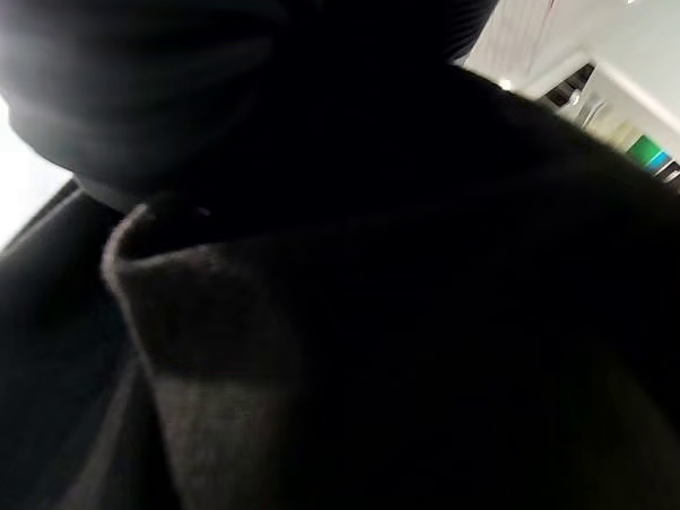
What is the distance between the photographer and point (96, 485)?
0.199 ft

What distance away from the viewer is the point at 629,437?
0.236 feet

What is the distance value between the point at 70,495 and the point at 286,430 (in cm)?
4.0

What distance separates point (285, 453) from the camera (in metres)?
0.065

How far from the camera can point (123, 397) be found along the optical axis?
0.225 feet

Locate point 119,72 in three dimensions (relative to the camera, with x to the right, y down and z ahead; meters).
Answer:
(-0.038, -0.031, 0.061)

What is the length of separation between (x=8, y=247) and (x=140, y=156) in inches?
1.52

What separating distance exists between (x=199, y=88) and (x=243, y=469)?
7.2cm

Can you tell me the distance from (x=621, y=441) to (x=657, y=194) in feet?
0.205

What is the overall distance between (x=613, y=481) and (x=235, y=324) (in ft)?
0.263

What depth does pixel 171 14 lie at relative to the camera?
0.059 m

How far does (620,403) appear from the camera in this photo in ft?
0.249

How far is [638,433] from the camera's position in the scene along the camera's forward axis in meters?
0.072

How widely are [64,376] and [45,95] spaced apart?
54 millimetres

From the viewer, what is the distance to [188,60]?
0.065 metres

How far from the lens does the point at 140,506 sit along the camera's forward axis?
59 mm

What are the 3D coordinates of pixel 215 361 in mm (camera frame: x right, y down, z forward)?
(-26, 22, 71)

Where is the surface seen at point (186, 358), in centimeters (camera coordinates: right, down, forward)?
(-3.1, 2.1, 7.0)
